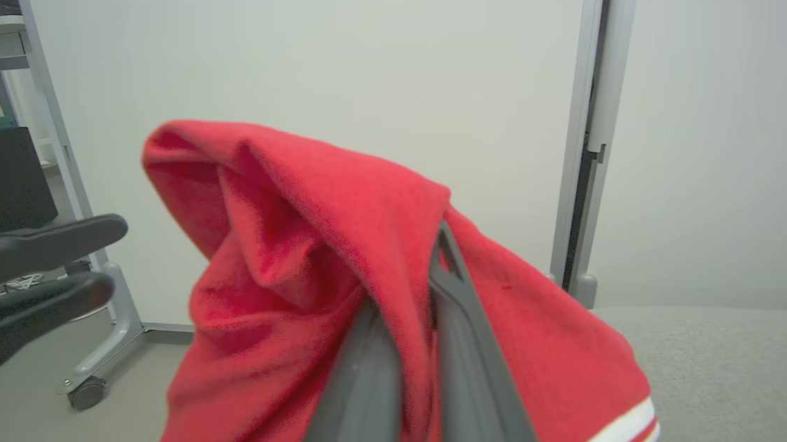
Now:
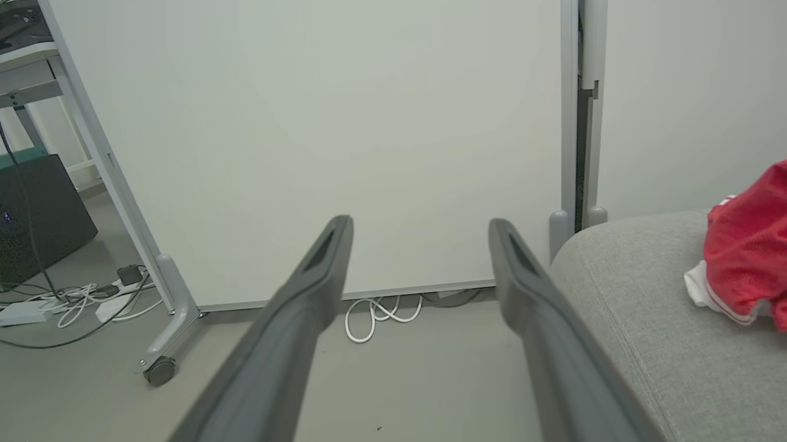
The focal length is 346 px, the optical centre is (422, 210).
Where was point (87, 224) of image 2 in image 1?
[46, 204]
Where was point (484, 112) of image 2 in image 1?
[481, 160]
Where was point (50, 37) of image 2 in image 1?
[20, 11]
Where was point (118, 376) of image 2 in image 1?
[40, 390]
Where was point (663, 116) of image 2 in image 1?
[667, 190]
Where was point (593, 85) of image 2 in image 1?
[599, 149]
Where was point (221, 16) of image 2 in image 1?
[209, 17]
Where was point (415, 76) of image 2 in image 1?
[412, 112]
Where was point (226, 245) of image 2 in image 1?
[182, 261]
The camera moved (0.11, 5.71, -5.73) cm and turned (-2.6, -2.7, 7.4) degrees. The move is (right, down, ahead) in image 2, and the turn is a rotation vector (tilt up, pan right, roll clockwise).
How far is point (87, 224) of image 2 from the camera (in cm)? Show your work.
Same point in image 1: (46, 204)
Lens distortion: too large to triangulate
Depth ~ 183.5 cm
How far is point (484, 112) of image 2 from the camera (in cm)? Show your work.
Same point in image 1: (481, 160)
Lens distortion: small
Corrected for the turn = (481, 160) rotated by (2.6, 2.7, -7.4) degrees = (490, 135)
Parallax in y = 135 - 112 = 23 px
Pixels from centre = 135 - 210 = -75 px
Depth = (focal length * move down - pixels from centre * move ahead) / parallax = (346 * 5.71 - (-75) * (-5.73)) / 23 = (1975.66 - 429.75) / 23 = 1545.91 / 23 = 67.2 cm
